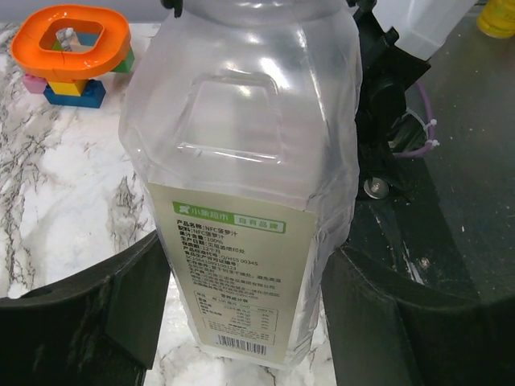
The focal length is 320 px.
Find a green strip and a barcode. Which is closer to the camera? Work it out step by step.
Green strip: pixel (187, 209), depth ~ 9.6 cm
Barcode: pixel (226, 341), depth ~ 16.9 cm
Depths: 9.6 < 16.9
Closer: green strip
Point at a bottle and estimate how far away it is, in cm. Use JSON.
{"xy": [238, 129], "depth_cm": 7.8}
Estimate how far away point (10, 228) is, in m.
0.32
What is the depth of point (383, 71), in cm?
29.1
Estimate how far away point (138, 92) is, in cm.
8.4
